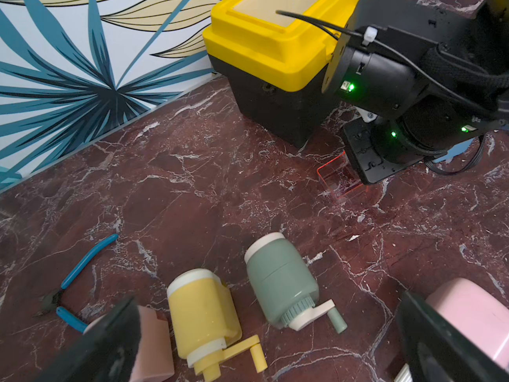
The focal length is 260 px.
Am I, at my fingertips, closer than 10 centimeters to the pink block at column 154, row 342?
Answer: No.
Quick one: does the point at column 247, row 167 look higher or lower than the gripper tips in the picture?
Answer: Higher.
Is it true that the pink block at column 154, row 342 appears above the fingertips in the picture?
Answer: No.
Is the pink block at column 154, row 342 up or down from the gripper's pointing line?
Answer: Down.
